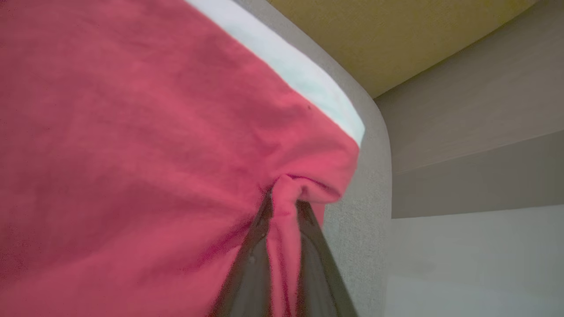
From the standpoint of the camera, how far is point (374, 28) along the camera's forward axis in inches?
12.40

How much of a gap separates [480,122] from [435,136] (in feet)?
0.192

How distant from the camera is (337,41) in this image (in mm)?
343

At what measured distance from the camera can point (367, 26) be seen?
31.4cm

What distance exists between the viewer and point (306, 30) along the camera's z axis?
33.8cm

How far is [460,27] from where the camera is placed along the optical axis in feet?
0.950

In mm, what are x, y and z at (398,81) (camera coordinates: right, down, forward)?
(213, -175, 395)

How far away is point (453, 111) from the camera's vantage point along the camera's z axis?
0.330m

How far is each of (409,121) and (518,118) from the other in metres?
0.150

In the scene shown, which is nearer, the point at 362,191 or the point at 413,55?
the point at 362,191

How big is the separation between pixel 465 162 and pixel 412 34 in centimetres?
20.2

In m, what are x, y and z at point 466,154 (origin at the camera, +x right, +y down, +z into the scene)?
(0.255, -0.030, 0.294)

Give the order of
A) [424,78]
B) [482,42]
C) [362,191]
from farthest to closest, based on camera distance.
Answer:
1. [424,78]
2. [482,42]
3. [362,191]

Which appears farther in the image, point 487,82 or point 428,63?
point 428,63

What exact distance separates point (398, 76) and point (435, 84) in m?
0.062

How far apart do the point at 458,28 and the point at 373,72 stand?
12.7cm

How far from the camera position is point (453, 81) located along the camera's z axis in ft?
1.125

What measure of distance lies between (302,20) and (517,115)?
0.318 m

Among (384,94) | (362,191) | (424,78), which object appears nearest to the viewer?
(362,191)

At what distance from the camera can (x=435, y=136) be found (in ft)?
1.118

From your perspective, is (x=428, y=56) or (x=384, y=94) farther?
(x=384, y=94)

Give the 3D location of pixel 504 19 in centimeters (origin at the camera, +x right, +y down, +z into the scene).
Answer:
(29.6, -21.0, 26.8)

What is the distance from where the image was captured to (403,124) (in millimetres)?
396
